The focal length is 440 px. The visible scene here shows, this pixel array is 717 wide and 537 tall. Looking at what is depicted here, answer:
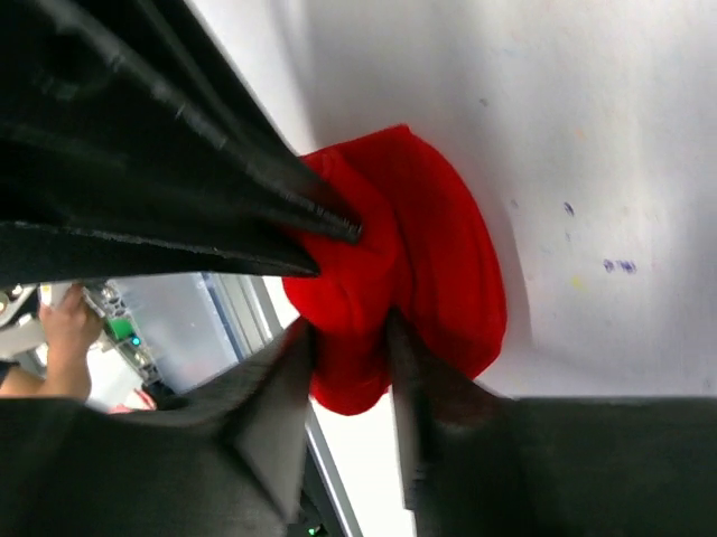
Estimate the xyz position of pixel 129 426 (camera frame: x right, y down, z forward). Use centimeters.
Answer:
(-2.2, 1.5, 4.1)

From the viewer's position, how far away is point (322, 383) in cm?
13.8

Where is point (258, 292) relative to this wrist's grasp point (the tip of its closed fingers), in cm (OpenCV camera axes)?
(-5.7, -0.3, 10.2)

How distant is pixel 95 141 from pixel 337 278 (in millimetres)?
67

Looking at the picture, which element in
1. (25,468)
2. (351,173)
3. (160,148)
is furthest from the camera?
(351,173)

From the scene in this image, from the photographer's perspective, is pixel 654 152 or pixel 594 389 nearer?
pixel 654 152

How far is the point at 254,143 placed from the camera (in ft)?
0.335

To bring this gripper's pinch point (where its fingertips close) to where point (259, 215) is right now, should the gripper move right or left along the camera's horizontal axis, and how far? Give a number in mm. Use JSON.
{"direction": "left", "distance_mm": 18}

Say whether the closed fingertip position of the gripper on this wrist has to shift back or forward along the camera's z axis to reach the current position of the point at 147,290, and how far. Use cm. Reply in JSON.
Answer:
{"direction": "forward", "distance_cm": 33.3}

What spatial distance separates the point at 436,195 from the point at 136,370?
0.760 m

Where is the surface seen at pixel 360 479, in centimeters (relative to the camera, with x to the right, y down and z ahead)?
(-0.4, 12.6, 25.9)

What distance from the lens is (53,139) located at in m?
0.062

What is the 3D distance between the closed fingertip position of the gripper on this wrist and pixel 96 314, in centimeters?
67.7

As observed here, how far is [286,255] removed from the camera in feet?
0.364

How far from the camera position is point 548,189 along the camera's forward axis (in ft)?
0.322

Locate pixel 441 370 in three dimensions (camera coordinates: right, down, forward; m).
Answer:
(0.016, 0.022, 0.094)

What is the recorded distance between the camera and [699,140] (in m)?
0.074

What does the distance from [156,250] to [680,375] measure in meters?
0.114

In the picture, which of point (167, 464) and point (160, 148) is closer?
point (167, 464)

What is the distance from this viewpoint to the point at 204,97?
91 mm

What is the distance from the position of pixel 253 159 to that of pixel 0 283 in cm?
4.9

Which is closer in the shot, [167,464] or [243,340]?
[167,464]

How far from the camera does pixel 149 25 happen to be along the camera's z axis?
0.280 ft

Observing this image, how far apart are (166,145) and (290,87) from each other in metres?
0.088

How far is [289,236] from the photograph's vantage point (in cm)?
11.6

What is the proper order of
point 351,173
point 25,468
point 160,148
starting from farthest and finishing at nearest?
point 351,173, point 160,148, point 25,468

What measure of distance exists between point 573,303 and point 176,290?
0.350 metres
